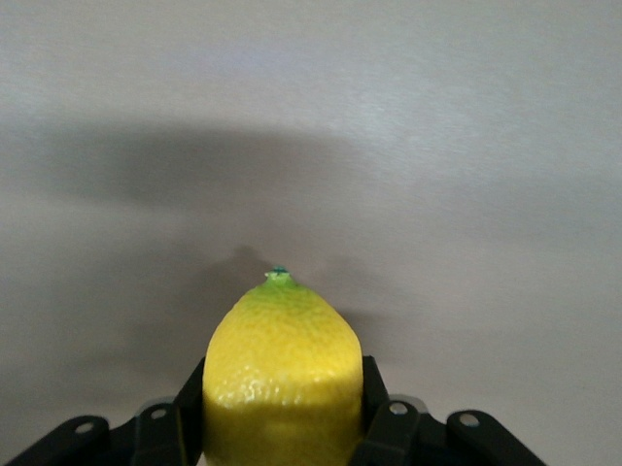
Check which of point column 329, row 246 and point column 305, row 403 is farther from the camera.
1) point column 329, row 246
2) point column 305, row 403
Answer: 1) point column 329, row 246
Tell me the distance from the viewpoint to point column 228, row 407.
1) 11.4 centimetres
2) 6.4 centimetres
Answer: 1) 11.4 centimetres
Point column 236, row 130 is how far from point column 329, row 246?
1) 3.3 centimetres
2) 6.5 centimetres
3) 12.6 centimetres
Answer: 2) 6.5 centimetres
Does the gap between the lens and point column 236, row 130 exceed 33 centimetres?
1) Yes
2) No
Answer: 2) No
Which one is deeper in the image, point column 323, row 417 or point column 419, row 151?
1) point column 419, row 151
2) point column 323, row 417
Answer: 1) point column 419, row 151
